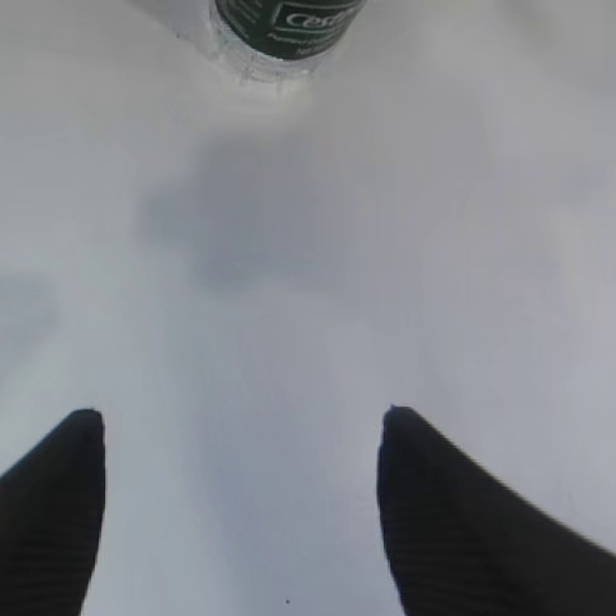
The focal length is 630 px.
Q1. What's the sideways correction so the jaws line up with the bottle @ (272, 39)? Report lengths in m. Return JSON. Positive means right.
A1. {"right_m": 0.011}

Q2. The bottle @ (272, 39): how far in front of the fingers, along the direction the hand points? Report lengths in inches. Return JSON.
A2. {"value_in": 4.9}

